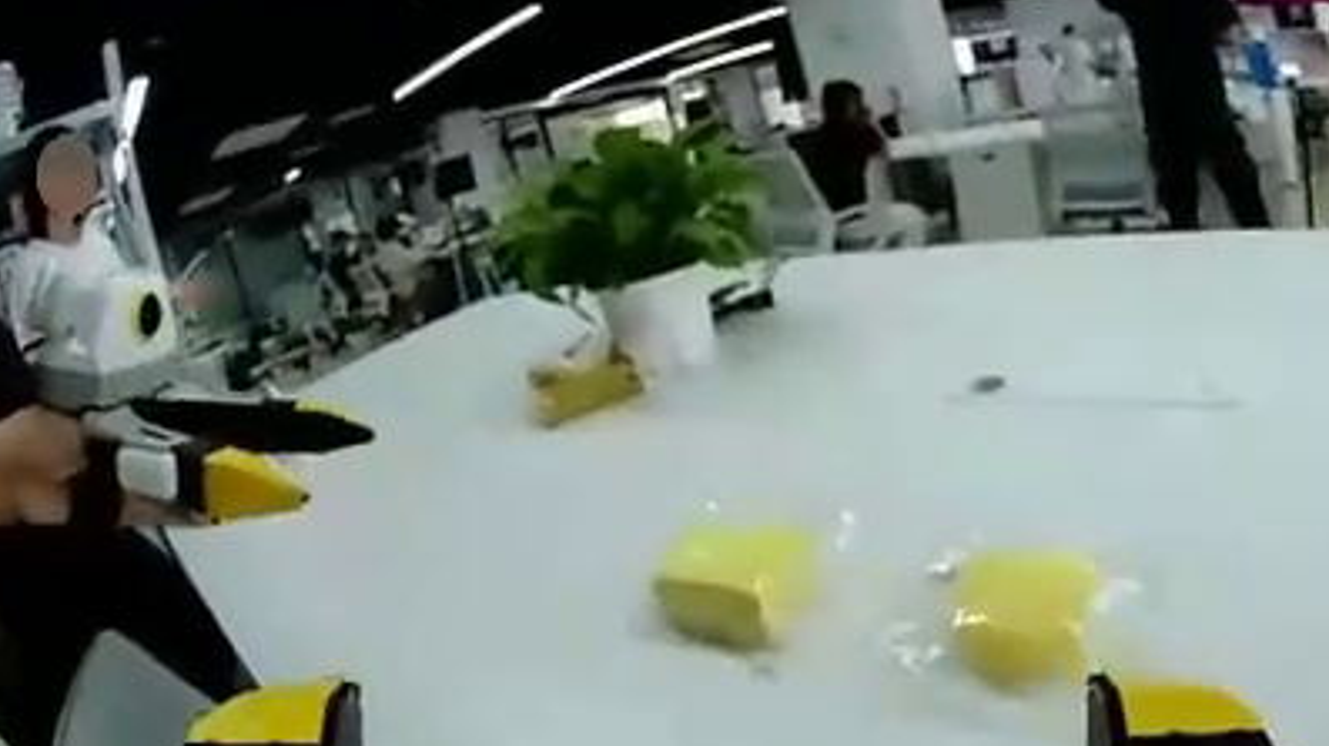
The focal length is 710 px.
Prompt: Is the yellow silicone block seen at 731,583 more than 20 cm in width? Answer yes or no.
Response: no

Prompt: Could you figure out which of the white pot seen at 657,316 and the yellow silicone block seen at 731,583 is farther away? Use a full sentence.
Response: Ranking the white pot seen at 657,316 and the yellow silicone block seen at 731,583 by depth, the farther comes out as the white pot.

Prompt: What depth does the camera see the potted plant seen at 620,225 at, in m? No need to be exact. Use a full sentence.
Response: In camera coordinates, the potted plant seen at 620,225 has a depth of 0.80 m.

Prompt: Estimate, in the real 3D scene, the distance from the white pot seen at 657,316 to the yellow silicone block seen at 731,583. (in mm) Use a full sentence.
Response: The segment joining the white pot seen at 657,316 and the yellow silicone block seen at 731,583 has a length of 543 mm.

